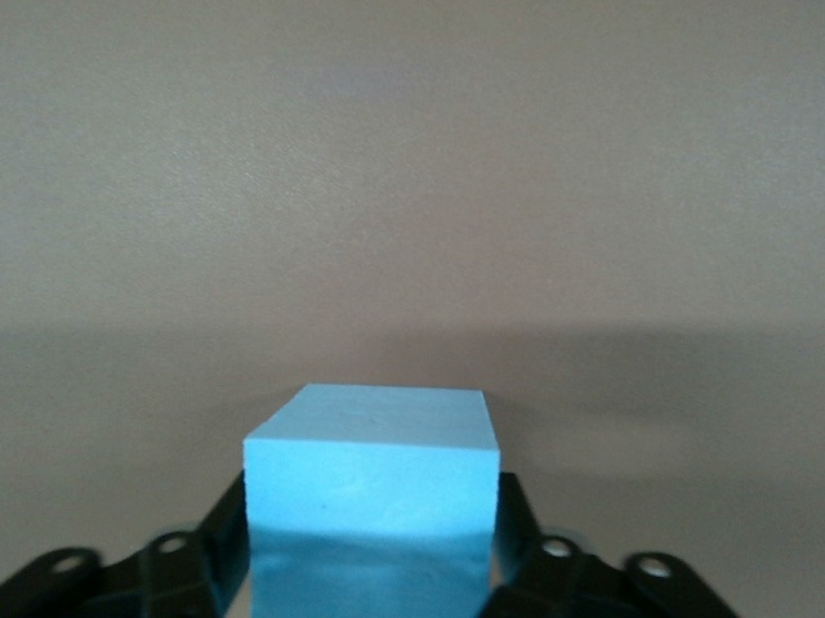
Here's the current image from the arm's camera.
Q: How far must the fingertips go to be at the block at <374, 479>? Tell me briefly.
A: Distance from the claw tips to the block at <374, 479> is estimated at 2.1 in.
